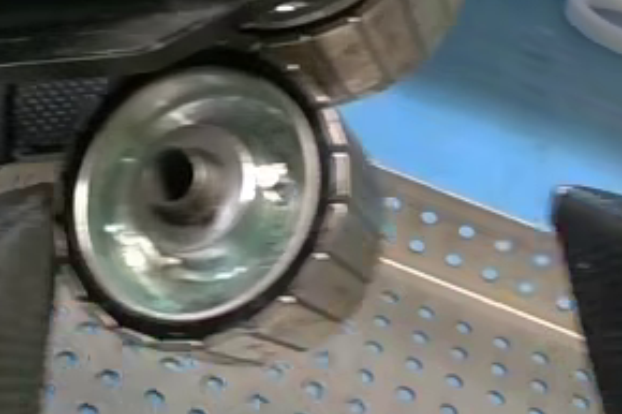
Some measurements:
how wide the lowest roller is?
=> Around 3.8 centimetres.
